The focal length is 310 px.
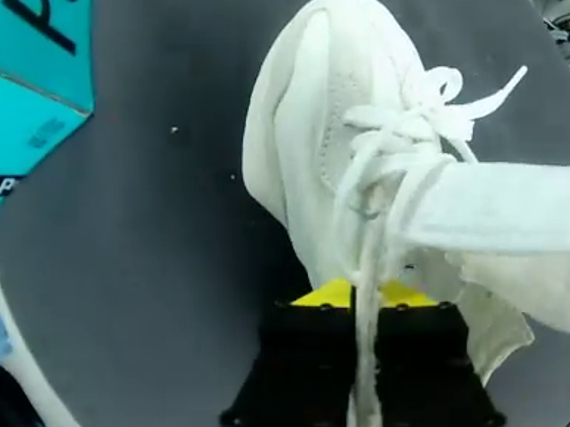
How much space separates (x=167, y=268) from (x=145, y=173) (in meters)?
0.07

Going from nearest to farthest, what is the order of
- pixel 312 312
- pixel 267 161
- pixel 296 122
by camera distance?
pixel 312 312
pixel 296 122
pixel 267 161

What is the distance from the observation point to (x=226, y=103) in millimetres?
217

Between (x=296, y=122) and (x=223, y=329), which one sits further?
(x=223, y=329)

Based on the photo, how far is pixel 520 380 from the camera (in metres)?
0.20

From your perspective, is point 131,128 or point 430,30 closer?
point 430,30

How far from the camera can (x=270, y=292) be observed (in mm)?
221

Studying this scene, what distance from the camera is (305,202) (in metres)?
0.13

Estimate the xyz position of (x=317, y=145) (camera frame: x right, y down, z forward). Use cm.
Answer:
(1.3, -2.9, 12.7)

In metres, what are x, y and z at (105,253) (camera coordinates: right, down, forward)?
(-0.159, 0.041, 0.237)

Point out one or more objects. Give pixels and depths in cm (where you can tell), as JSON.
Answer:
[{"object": "sneaker", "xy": [339, 140], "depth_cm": 12.2}, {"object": "shoe tongue", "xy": [547, 224]}]

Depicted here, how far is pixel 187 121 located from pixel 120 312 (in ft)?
0.57

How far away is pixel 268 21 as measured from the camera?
8.26 inches

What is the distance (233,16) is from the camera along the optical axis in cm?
21.3

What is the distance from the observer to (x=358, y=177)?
0.11 m

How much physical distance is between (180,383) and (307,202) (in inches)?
8.65

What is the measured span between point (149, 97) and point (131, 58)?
0.05 metres

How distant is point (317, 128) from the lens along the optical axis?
126 mm
